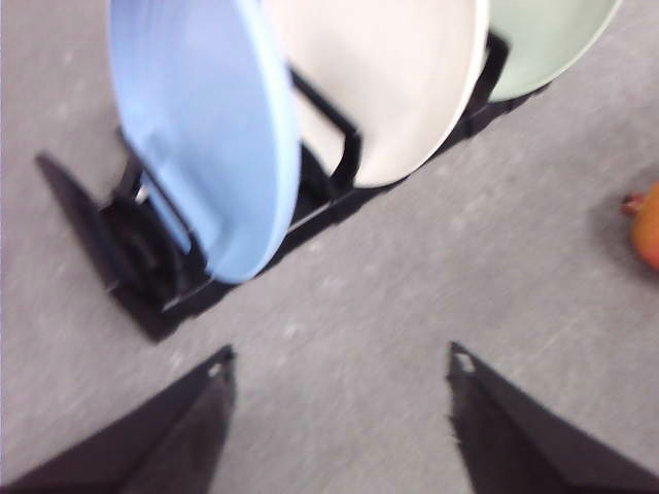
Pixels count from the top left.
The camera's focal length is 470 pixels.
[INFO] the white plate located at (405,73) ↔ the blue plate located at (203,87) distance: 0.14 metres
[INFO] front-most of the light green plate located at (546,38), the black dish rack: the black dish rack
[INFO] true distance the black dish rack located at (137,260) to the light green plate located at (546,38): 0.35 metres
